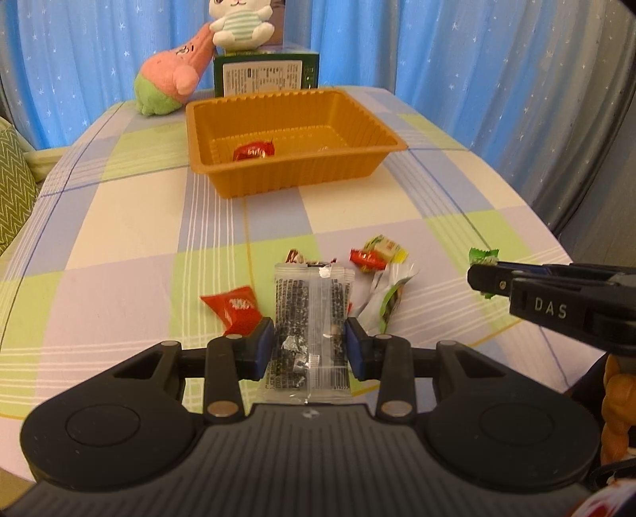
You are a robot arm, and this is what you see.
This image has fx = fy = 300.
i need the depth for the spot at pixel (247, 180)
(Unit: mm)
Roughly 330 mm.
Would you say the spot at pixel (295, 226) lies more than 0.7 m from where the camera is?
no
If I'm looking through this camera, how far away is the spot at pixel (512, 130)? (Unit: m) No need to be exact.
About 0.87 m.
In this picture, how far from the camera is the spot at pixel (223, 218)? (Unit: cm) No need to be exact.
I'd say 33 cm.
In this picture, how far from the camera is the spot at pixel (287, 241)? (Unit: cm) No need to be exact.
Depth: 31 cm.
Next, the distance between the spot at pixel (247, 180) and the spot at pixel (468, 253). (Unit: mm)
Roughly 275 mm in a straight line.
